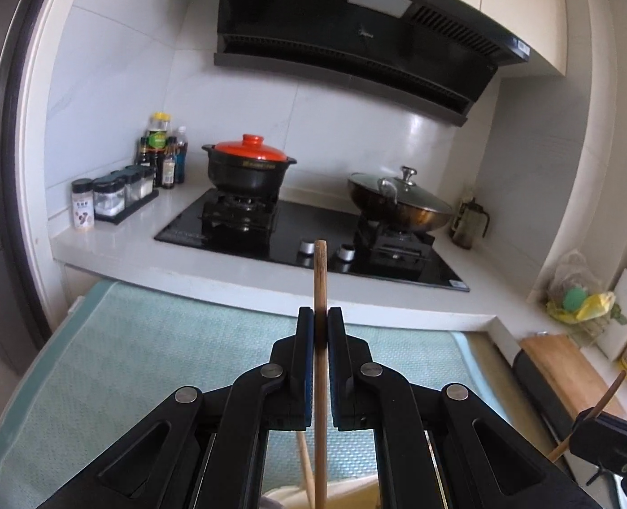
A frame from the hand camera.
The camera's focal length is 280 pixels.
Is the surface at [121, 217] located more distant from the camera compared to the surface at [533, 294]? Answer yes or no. No
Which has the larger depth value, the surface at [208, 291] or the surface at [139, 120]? surface at [139, 120]
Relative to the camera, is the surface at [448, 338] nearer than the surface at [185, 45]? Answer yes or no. Yes
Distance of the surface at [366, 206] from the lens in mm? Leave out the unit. 693
